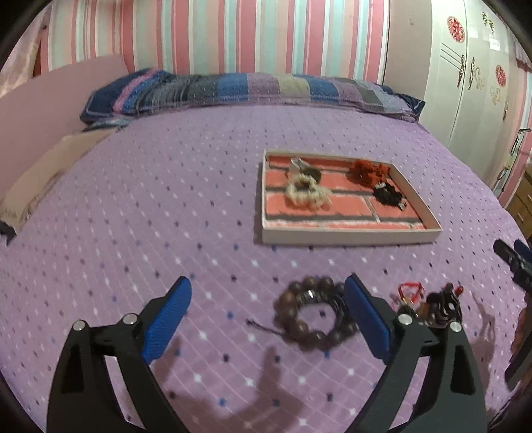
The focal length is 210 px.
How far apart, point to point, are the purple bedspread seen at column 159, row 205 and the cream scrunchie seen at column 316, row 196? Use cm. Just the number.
29.0
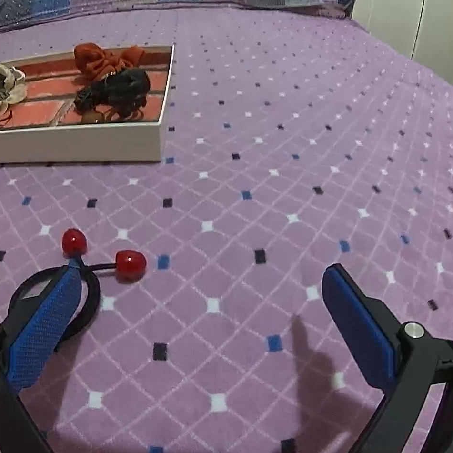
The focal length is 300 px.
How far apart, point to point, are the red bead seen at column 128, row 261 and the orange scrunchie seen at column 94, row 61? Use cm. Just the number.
29.2
